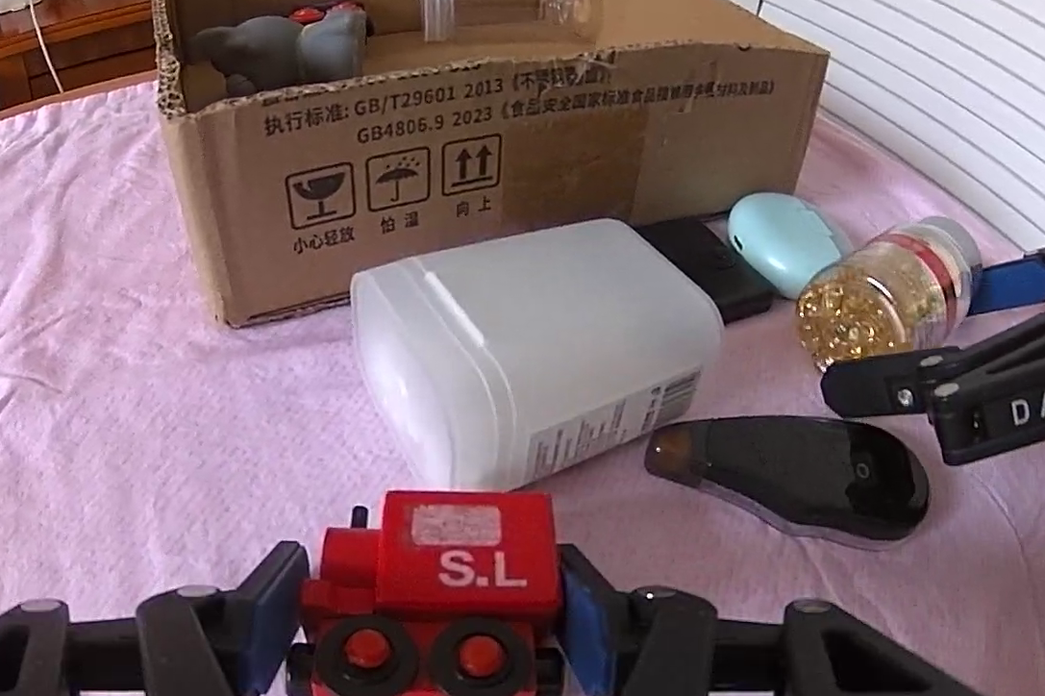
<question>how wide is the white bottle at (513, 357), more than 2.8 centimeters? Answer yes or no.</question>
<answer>yes</answer>
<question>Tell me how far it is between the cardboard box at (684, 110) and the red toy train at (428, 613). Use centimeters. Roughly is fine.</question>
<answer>19 centimeters or so.</answer>
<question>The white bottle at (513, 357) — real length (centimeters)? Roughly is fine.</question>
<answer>I'd guess 9 centimeters.</answer>
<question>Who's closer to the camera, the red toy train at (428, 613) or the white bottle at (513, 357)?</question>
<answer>Should be the red toy train.</answer>
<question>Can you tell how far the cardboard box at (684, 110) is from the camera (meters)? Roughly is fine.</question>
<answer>0.23 meters, roughly.</answer>
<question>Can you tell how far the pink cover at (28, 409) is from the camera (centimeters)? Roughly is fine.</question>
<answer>About 20 centimeters from the camera.</answer>
